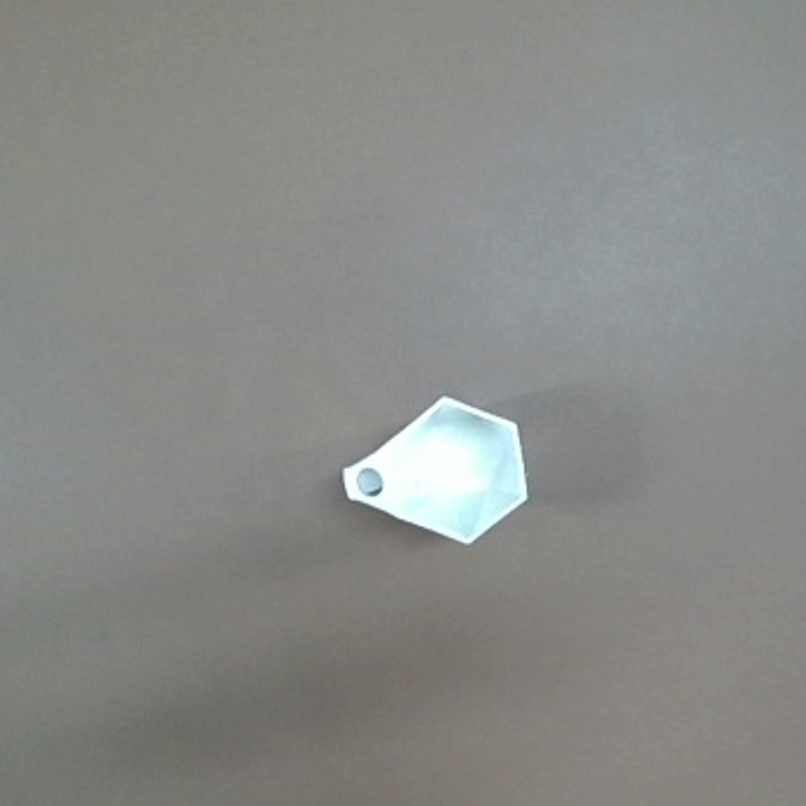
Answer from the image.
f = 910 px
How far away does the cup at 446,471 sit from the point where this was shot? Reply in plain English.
Relative to the camera, the cup at 446,471 sits at a depth of 614 millimeters.
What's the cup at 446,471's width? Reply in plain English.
For the cup at 446,471, the width is 101 millimeters.
